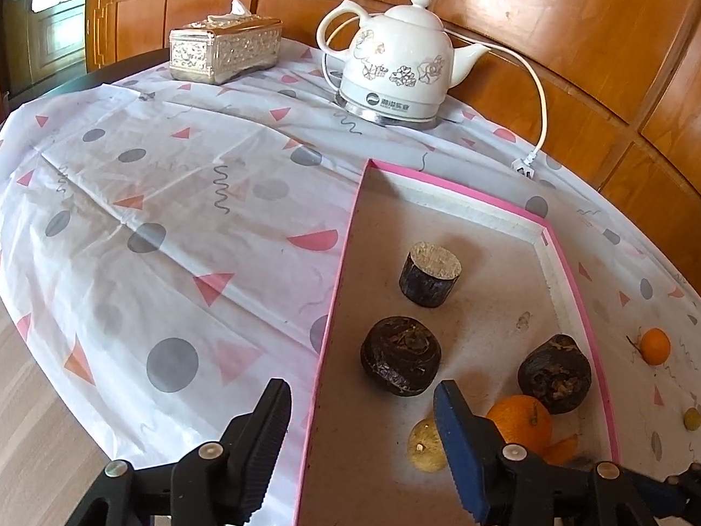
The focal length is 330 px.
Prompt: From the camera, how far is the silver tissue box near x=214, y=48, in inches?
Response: 13 inches

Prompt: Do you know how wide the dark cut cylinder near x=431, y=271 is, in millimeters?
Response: 32 millimeters

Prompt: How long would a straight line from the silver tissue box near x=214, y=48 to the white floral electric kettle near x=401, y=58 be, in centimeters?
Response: 26 centimeters

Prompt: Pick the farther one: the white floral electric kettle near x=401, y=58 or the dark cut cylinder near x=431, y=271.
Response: the white floral electric kettle

